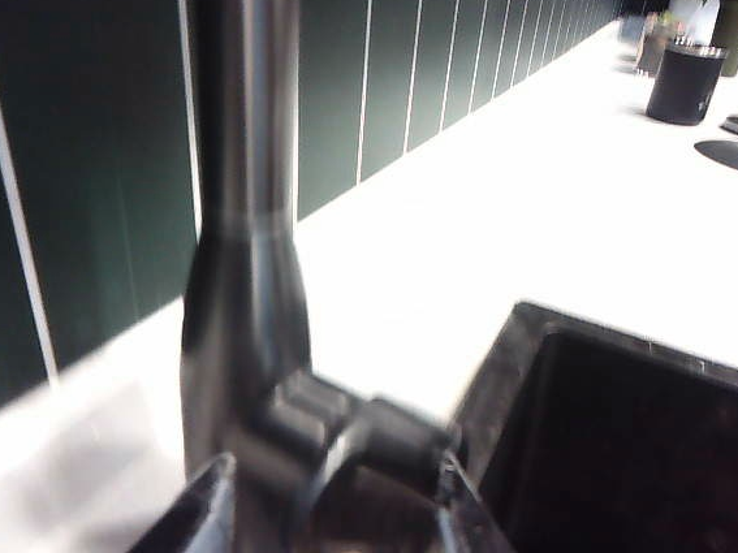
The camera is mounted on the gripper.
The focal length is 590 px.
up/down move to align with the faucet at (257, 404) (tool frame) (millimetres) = down 46
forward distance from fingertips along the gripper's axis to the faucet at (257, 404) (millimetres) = 63
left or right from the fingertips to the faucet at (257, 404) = left
